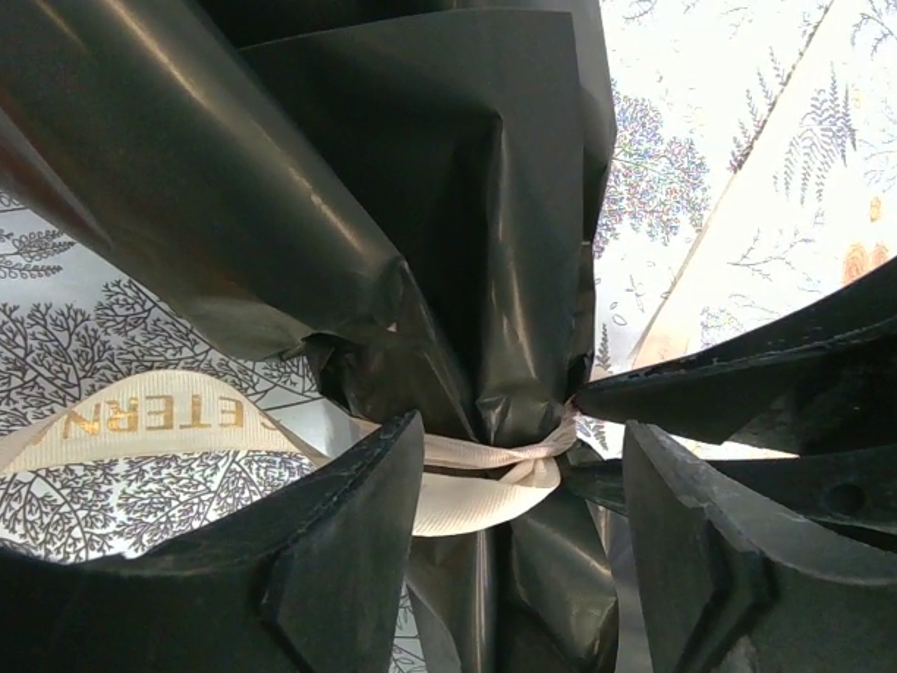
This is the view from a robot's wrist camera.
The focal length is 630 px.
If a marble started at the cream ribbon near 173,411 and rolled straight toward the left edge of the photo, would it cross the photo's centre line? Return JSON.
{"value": "no"}
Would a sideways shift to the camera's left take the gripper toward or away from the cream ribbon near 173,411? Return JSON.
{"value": "toward"}
